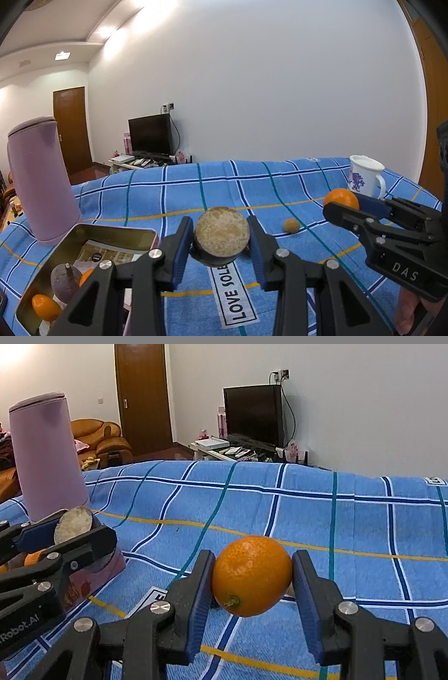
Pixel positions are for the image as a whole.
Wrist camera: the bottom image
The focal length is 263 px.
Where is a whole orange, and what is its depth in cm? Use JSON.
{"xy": [251, 574], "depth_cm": 10.0}
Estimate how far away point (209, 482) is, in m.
0.396
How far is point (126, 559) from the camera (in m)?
0.285
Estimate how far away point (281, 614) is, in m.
0.207
